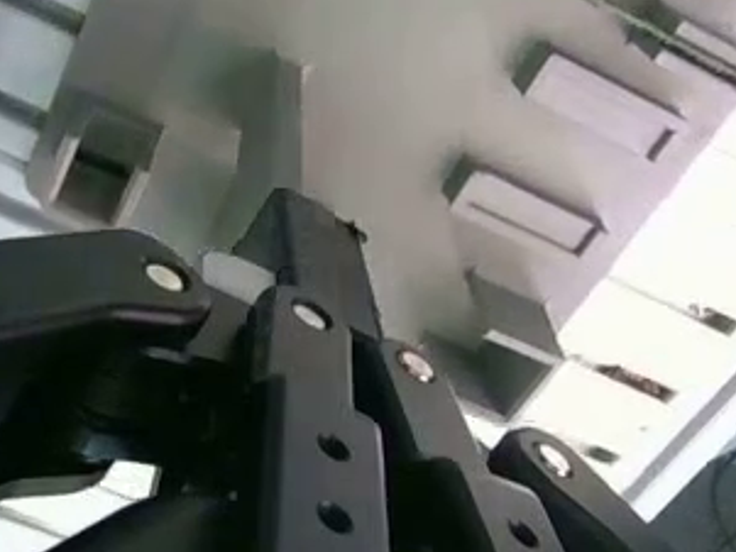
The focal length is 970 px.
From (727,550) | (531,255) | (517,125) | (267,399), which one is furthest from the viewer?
(727,550)

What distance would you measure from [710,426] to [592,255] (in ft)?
0.38

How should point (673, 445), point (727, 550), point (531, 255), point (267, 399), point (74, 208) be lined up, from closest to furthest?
point (267, 399)
point (74, 208)
point (531, 255)
point (673, 445)
point (727, 550)

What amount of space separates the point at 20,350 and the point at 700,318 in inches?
14.31

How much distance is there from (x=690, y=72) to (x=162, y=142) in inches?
7.03

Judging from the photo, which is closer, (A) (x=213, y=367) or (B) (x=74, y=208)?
(A) (x=213, y=367)

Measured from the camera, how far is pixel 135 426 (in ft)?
0.36

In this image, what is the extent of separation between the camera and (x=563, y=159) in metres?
0.36

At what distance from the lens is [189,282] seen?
0.12 meters

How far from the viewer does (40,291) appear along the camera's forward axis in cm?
9.9

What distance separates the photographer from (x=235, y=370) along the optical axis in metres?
0.11

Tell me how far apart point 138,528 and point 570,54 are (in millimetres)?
291

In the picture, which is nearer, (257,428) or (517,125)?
(257,428)

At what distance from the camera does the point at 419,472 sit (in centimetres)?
10.8

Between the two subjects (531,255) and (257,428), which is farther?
(531,255)

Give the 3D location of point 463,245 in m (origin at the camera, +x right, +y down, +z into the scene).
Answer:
(0.035, -0.011, 0.378)

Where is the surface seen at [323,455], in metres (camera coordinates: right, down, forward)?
(-0.004, 0.017, 0.094)

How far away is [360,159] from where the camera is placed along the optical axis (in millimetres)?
356

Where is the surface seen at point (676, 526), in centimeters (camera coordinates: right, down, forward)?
(49.0, 40.4, 162.5)

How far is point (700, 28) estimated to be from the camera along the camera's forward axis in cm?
32.7

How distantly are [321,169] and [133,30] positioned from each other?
0.08 m

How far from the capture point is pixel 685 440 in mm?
449
